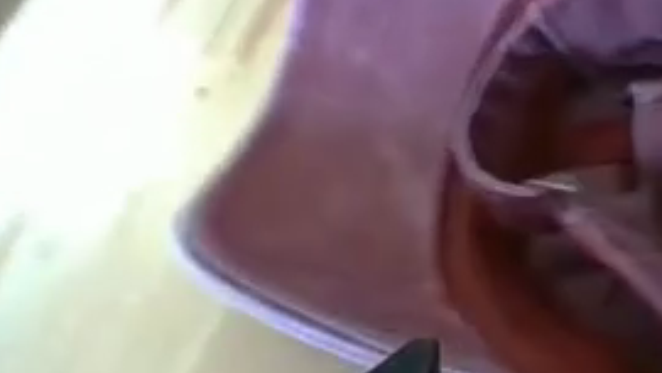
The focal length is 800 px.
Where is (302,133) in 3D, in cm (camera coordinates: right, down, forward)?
(-0.7, -1.6, 25.2)

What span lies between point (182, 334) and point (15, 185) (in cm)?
10.1

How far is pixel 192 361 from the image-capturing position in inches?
10.17

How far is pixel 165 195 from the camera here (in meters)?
0.29

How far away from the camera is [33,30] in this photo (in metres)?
0.36

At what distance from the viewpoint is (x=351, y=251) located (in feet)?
0.75

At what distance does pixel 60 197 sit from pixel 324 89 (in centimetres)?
11.6

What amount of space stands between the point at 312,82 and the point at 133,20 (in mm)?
119

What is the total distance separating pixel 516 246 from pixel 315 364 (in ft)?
0.33

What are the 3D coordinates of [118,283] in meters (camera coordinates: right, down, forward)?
(-0.069, 0.033, 0.284)

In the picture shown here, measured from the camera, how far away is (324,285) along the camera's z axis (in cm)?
22.6

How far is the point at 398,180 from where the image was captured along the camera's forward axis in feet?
0.76

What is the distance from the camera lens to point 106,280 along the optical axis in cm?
28.6

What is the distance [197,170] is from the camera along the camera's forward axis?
295 mm

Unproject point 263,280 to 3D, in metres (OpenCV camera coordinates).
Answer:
(-0.018, 0.027, 0.234)

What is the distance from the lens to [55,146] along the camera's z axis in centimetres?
32.6
